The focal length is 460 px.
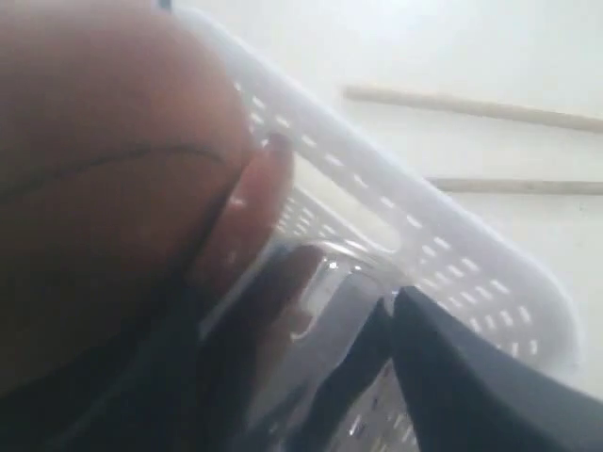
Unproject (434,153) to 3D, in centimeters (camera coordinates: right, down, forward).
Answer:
(7.3, -2.8, 25.2)

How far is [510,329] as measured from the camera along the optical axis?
0.137m

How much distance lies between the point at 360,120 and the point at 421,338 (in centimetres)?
17.5

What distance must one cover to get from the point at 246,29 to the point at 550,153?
0.185 m

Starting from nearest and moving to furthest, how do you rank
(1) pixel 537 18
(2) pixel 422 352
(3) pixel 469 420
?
(3) pixel 469 420, (2) pixel 422 352, (1) pixel 537 18

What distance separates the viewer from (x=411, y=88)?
0.873 ft

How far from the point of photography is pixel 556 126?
266 mm

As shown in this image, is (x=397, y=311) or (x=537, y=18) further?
(x=537, y=18)

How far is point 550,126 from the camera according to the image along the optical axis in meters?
0.266

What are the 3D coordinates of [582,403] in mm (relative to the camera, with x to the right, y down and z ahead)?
(38, 27, 63)

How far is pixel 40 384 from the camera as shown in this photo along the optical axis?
0.232 feet

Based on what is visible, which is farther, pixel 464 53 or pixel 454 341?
pixel 464 53

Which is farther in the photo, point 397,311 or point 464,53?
point 464,53

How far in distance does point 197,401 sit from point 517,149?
0.720 feet

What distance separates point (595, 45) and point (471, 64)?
0.086 m

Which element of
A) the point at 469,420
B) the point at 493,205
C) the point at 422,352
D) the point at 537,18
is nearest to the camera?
the point at 469,420

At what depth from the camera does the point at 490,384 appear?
6.9 centimetres

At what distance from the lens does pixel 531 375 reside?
0.237ft

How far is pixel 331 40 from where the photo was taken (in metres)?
0.274

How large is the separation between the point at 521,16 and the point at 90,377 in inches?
12.47

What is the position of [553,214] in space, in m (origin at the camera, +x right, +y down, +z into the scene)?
(0.133, 0.005, 0.245)

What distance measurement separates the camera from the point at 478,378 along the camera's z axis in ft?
0.233

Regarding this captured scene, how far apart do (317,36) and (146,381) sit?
9.27 inches
